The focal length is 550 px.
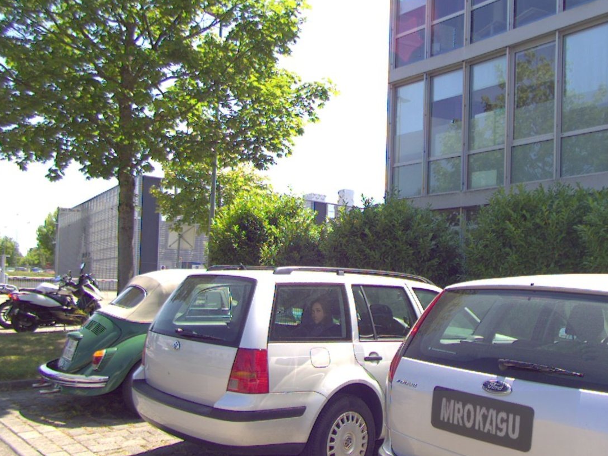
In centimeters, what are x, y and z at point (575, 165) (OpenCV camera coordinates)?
(596, -132, 1204)

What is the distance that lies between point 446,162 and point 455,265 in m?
4.92

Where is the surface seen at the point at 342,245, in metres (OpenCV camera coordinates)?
(0.77, 0.33, 11.12)

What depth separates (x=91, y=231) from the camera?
56.0 meters

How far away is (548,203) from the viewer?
29.5 ft

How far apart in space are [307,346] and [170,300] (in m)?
1.34

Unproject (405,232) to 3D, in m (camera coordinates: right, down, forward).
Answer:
(1.92, 0.08, 10.44)

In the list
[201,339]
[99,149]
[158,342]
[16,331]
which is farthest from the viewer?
[99,149]

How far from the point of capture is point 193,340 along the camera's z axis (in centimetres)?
365

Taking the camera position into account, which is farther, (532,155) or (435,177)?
(435,177)

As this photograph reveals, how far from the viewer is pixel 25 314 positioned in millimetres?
11507

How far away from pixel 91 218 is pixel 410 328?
188 ft

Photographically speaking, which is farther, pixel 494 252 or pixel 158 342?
pixel 494 252

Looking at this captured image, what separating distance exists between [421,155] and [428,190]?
3.16 ft

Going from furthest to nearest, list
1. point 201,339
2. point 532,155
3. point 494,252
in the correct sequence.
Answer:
point 532,155
point 494,252
point 201,339

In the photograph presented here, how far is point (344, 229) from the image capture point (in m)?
11.5

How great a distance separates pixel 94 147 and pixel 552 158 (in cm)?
969

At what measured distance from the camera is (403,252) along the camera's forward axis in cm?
1041

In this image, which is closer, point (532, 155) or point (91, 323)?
point (91, 323)

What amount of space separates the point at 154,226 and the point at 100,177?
1437 inches

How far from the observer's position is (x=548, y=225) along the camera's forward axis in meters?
8.73

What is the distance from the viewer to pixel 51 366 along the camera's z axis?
5843 millimetres

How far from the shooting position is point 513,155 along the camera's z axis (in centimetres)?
1326
